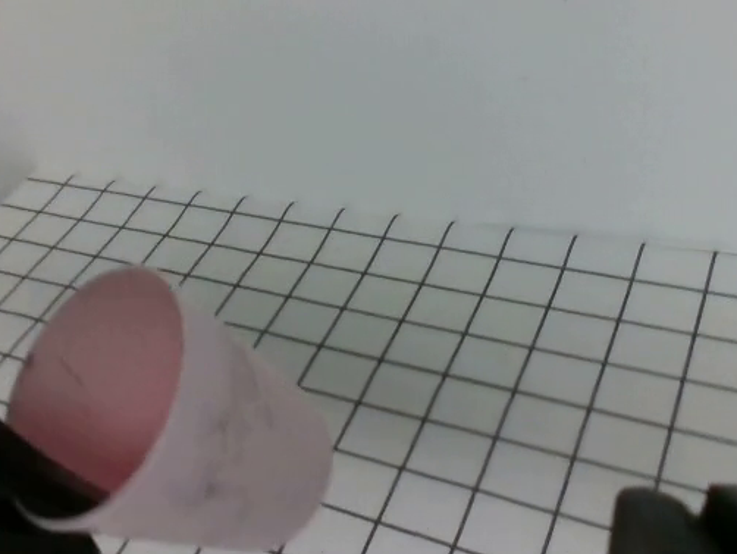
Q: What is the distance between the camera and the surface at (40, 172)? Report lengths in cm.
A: 82.0 centimetres from the camera.
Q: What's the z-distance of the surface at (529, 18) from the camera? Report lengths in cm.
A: About 54.9 centimetres.
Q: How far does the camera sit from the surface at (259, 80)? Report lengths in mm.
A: 653 millimetres.
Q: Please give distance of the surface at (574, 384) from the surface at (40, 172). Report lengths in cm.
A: They're about 52.8 centimetres apart.
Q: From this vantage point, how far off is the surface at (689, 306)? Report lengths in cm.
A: Maybe 59.6 centimetres.
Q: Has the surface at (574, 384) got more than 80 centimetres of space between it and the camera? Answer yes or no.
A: no
